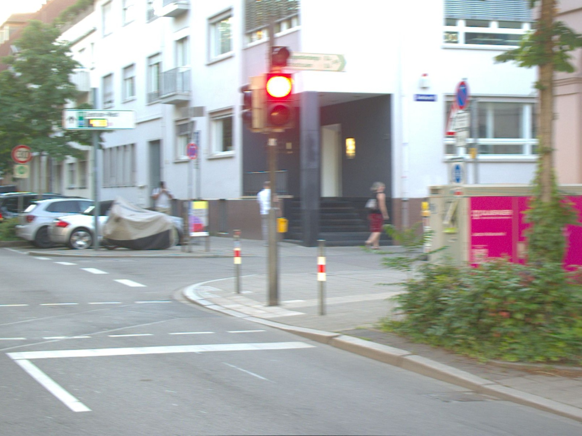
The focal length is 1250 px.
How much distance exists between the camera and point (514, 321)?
1110cm

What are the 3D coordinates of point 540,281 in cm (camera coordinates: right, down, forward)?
(227, 58, 1134)

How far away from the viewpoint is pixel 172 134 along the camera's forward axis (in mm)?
46963

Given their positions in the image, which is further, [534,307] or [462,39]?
[462,39]

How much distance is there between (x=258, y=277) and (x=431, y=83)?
1332 centimetres

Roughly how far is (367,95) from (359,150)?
274cm

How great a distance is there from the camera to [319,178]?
32.5 meters

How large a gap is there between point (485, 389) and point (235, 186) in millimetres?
29231

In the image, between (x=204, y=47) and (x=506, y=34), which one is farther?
(x=204, y=47)

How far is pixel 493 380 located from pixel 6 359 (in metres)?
4.74

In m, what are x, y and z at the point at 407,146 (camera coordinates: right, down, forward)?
(3.10, -1.89, 33.23)

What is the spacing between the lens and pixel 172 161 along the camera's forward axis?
47692 mm

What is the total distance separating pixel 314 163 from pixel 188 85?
6939 mm

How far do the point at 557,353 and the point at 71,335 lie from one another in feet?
18.5

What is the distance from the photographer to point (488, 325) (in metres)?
11.6

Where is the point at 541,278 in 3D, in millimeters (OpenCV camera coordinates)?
(2288, 550, 11395)

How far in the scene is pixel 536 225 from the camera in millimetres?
13817

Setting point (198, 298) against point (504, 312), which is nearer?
point (504, 312)

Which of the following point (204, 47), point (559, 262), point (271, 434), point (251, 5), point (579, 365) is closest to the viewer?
point (271, 434)

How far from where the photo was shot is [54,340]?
44.1 ft

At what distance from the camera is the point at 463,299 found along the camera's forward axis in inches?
472

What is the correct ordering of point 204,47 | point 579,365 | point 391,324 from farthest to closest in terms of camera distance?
point 204,47, point 391,324, point 579,365

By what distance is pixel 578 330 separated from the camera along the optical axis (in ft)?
35.9
